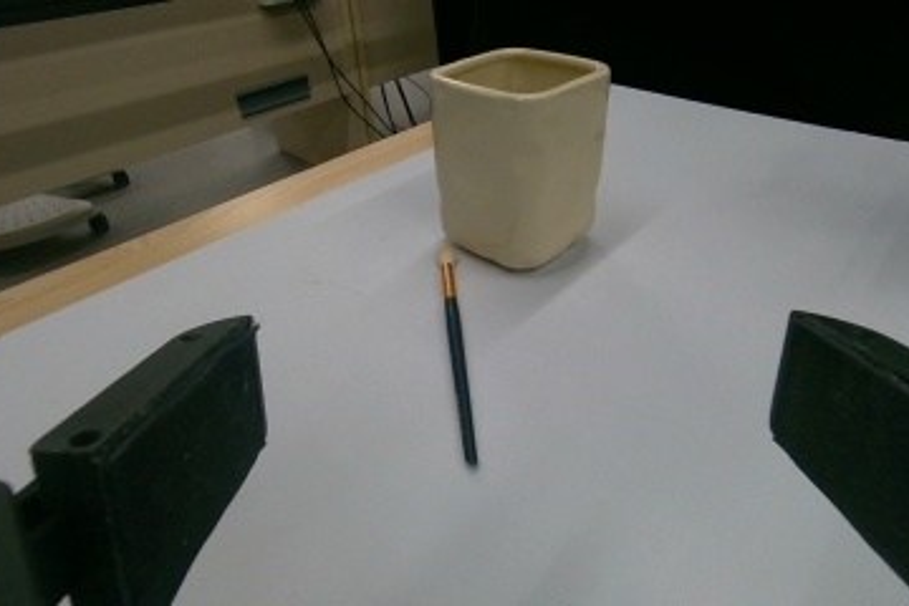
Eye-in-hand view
Could a parallel gripper set to 0.2m close around the cup seen at (521, 97)? Return a boolean.
Answer: True
Please tell me the depth of the thin paintbrush seen at (445, 258) as seen from the camera.
Answer: The camera is 0.342m from the thin paintbrush seen at (445, 258).
Give me the depth of the cup seen at (521, 97).
Answer: Around 0.265m.
